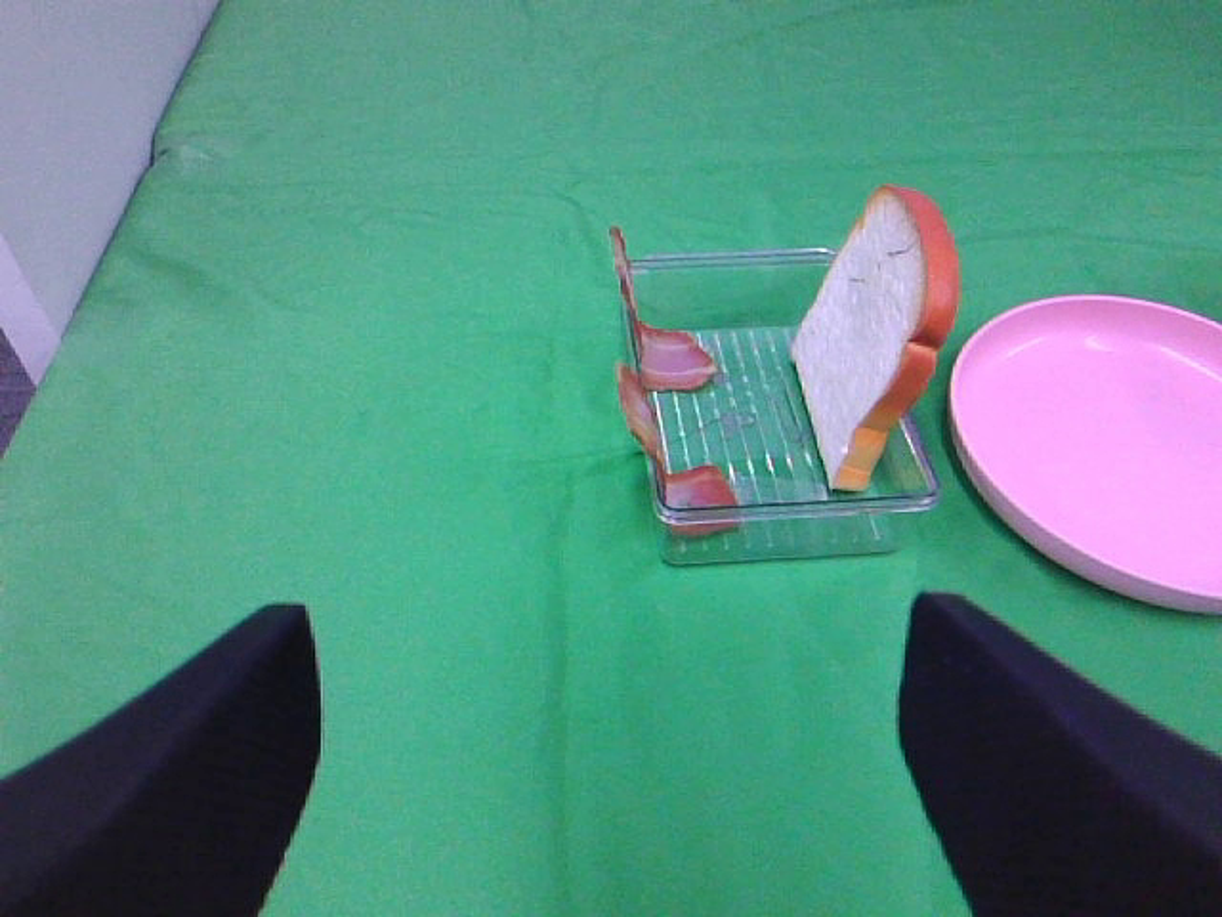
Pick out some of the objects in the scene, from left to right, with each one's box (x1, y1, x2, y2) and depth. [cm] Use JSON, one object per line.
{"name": "clear plastic tray", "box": [630, 248, 938, 564], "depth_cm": 53.0}
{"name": "bread slice", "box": [790, 185, 960, 491], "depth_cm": 46.8}
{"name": "pink oval plate", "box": [949, 294, 1222, 613], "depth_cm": 52.8}

